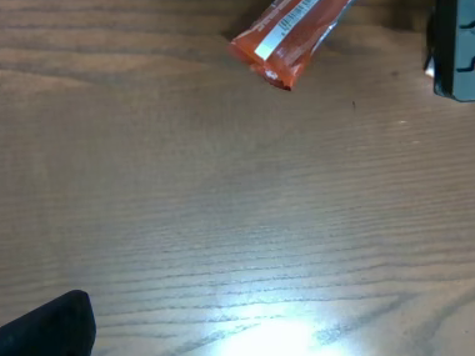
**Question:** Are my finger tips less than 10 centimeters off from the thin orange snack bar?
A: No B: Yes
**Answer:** A

